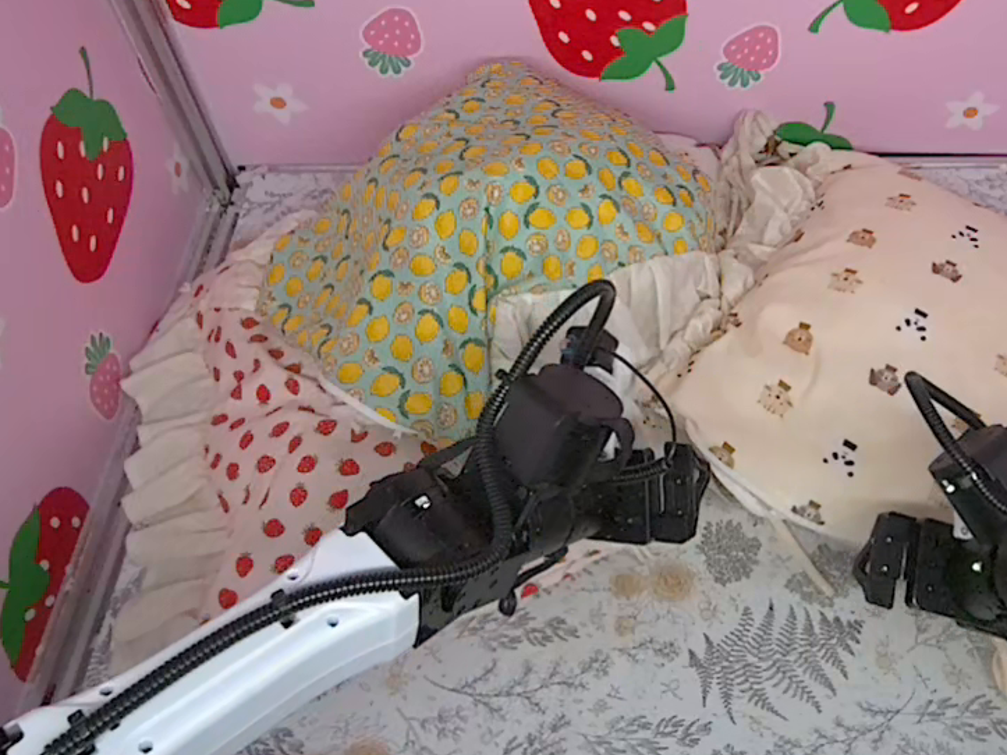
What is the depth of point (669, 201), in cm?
96.7
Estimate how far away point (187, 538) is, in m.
0.921
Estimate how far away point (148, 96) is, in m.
1.138
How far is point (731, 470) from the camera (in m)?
0.876
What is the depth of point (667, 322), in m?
0.942
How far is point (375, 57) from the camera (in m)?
1.161
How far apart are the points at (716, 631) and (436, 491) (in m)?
0.405
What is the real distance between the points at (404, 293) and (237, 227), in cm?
44.4
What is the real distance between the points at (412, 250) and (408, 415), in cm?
14.4
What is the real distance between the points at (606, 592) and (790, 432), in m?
0.220
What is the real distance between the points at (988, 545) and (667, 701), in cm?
33.8
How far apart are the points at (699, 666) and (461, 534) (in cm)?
40.0
